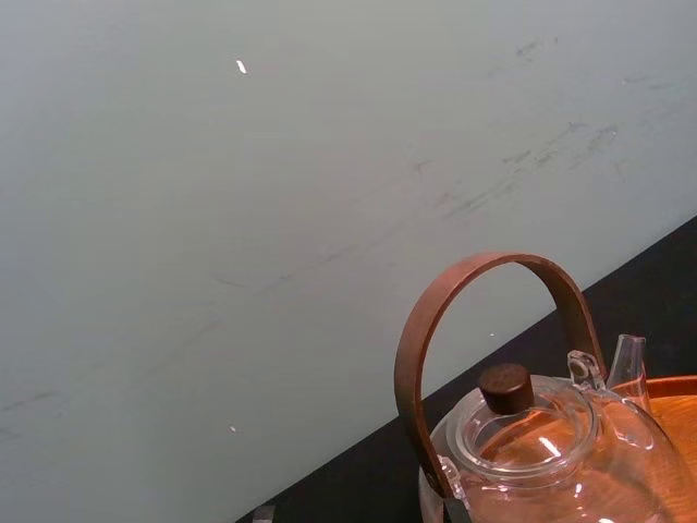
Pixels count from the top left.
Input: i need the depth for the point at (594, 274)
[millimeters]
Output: About 497 millimeters.
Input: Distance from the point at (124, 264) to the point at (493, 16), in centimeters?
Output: About 40.9 centimeters.
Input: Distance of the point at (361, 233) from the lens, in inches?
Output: About 16.4 inches.
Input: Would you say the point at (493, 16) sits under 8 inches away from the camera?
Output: No.
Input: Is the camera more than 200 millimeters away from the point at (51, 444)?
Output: Yes.
